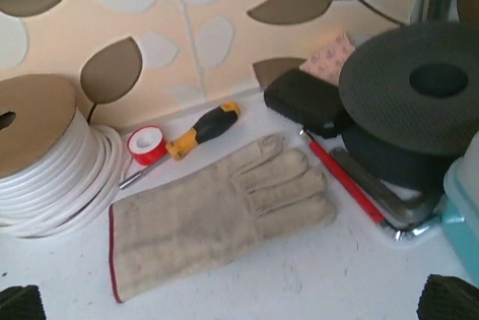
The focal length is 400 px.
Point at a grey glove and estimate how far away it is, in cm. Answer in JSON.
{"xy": [186, 227], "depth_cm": 42.0}
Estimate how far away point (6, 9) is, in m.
0.45
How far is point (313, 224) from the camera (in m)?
0.39
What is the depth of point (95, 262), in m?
0.44
